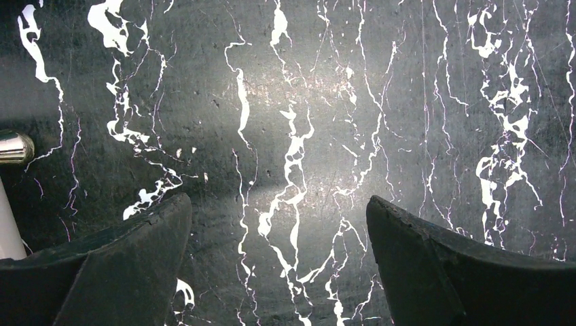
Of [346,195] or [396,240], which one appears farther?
[346,195]

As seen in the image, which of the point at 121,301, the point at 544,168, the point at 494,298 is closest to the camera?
the point at 494,298

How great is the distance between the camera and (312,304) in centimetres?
27.1

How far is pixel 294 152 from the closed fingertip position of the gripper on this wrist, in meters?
0.104

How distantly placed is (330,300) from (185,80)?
23.1 centimetres

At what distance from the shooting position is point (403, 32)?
0.250 meters

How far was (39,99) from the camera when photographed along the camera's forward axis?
212mm

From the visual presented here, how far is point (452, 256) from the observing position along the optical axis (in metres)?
0.074

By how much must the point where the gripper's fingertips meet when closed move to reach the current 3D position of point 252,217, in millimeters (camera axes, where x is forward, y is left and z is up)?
(101, 23, -26)

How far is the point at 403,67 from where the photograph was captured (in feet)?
0.833

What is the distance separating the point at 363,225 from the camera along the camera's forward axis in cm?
26.8

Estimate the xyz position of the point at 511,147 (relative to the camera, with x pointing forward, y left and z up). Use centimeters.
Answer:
(28.3, -22.4, 1.8)

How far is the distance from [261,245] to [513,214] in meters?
0.257

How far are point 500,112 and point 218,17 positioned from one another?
26.9 cm

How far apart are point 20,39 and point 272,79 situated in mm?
180

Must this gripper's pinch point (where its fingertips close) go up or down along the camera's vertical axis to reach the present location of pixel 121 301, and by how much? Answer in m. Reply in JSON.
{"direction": "down", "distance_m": 0.022}

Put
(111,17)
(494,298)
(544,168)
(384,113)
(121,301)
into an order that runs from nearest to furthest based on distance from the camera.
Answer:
(494,298)
(121,301)
(111,17)
(384,113)
(544,168)

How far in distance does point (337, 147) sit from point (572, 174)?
25.7 centimetres

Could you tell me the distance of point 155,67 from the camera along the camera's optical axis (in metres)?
0.222

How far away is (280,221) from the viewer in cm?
25.5

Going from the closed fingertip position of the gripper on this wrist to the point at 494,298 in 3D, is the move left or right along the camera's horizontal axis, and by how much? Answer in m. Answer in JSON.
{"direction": "right", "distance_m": 0.046}

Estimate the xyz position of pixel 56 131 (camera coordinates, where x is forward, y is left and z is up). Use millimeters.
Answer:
(217, 169, 26)

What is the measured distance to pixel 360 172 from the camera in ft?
0.854

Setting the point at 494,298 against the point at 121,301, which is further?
the point at 121,301

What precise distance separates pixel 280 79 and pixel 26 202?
8.53 inches

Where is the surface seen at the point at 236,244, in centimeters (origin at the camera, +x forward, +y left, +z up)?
(25.1, 4.0, -6.8)

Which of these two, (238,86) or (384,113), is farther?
(384,113)
